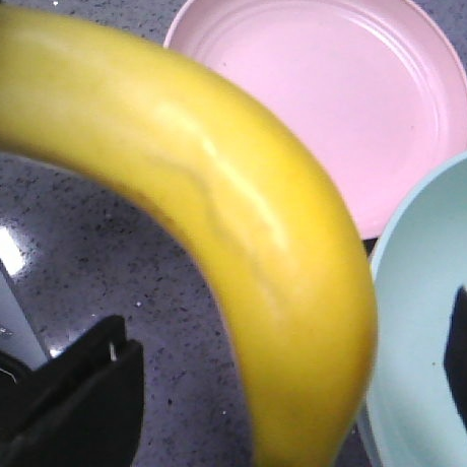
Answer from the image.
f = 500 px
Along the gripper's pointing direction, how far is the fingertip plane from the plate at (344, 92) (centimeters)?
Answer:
About 24.3 centimeters.
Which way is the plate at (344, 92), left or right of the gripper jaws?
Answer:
Right.
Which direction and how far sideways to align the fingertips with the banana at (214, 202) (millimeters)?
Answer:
Left by 17 millimeters.
